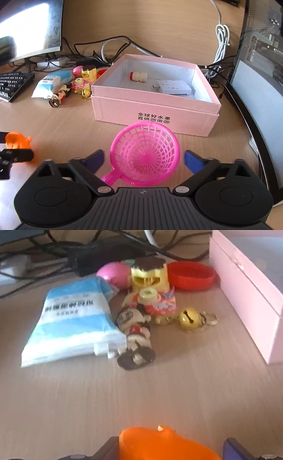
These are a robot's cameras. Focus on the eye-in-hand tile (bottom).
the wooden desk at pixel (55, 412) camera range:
211 millimetres.
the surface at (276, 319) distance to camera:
203 millimetres.
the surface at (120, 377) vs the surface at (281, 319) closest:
The surface at (281, 319).
